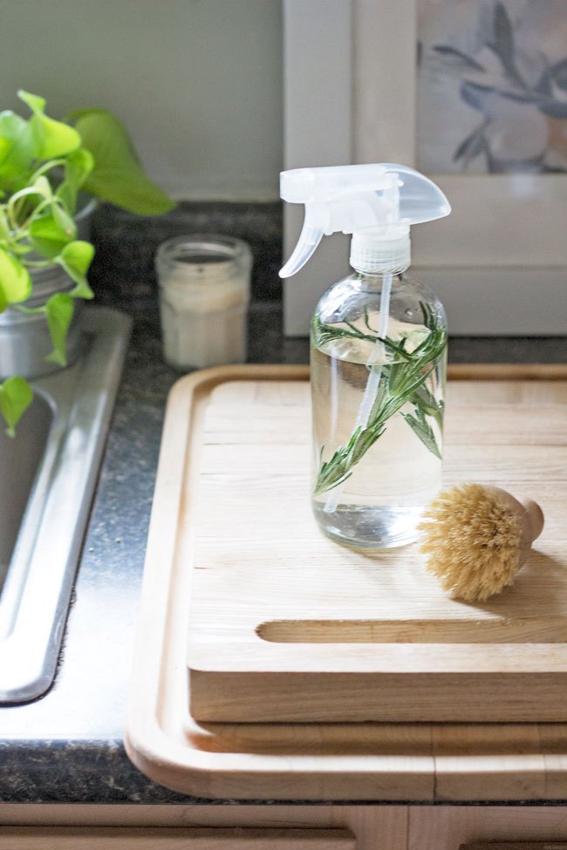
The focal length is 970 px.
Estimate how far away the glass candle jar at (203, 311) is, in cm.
94.5
